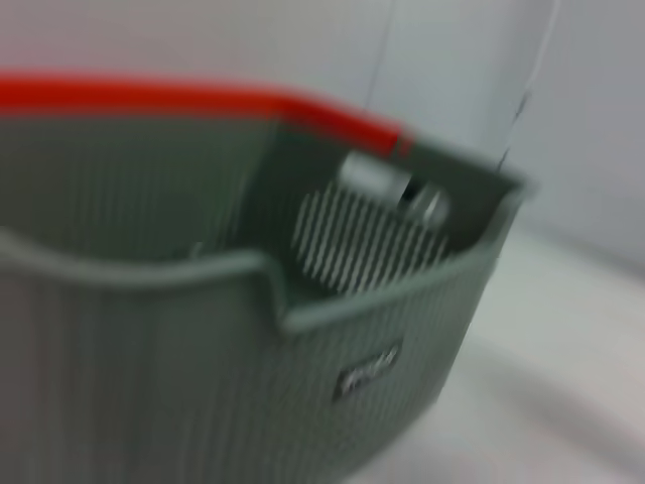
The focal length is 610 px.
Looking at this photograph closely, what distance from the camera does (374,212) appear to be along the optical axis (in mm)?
530

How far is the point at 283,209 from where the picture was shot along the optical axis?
0.576 meters

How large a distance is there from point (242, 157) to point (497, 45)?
50.0 centimetres

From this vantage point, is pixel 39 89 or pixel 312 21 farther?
pixel 312 21

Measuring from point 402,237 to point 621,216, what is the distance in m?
0.555

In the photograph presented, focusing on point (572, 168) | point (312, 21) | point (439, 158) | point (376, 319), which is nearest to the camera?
point (376, 319)

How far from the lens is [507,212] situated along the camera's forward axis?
37.4 cm

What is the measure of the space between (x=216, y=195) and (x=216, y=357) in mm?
314

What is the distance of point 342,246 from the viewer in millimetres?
556

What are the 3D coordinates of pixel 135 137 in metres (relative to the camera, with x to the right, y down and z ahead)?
(-0.133, -0.080, 0.453)

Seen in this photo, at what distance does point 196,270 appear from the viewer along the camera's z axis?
0.663 feet

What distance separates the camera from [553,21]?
91.6 centimetres

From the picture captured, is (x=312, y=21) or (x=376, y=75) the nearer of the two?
(x=312, y=21)

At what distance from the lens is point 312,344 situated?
10.82 inches

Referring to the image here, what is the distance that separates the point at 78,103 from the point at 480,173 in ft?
0.944

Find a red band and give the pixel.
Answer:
(201, 98)

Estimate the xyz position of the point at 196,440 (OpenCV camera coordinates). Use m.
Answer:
(-0.048, 0.078, 0.249)

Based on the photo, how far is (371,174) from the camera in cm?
74.4
